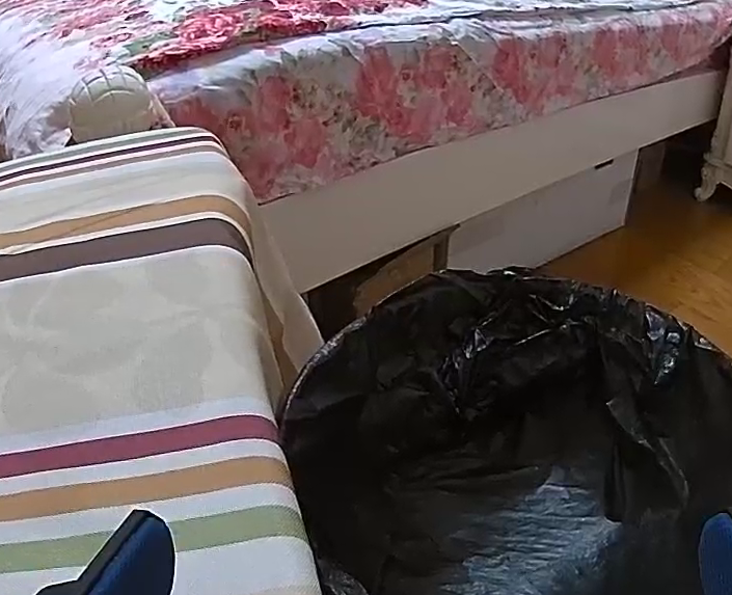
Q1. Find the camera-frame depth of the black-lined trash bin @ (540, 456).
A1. The camera is 397 millimetres from the black-lined trash bin @ (540, 456).

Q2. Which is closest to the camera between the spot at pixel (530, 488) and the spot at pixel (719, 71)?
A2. Closer: the spot at pixel (530, 488)

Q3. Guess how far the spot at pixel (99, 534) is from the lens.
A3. 181 millimetres, roughly.

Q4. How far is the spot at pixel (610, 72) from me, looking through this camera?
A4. Its depth is about 1175 millimetres.

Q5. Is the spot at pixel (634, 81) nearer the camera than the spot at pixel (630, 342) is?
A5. no

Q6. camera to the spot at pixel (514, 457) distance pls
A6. 400 millimetres from the camera.

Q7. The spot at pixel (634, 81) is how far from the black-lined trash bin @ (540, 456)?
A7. Approximately 1127 millimetres.

